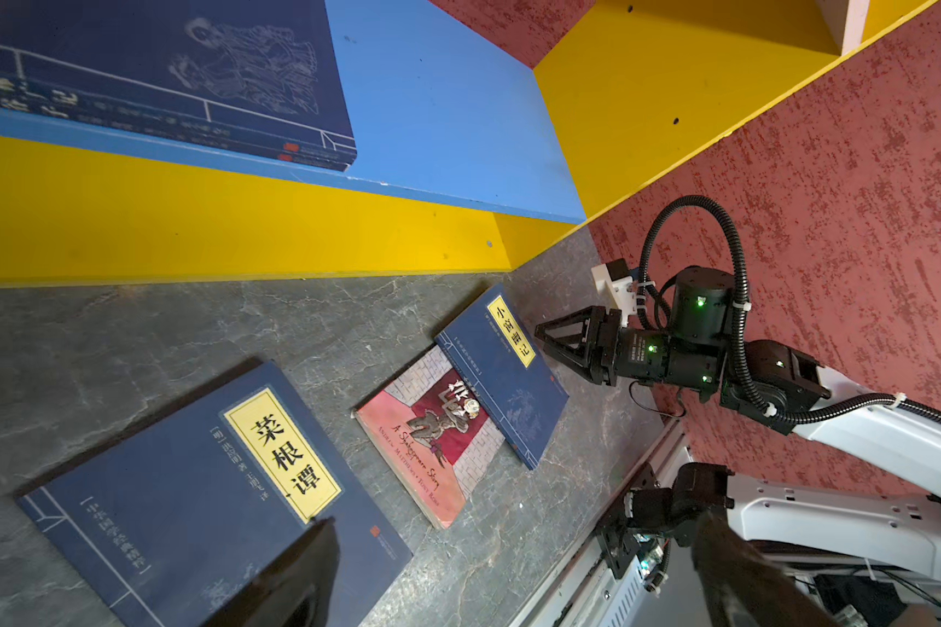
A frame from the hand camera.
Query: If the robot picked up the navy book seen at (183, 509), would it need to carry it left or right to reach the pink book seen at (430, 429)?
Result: Right.
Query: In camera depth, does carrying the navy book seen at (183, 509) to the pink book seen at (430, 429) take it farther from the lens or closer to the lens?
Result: Farther.
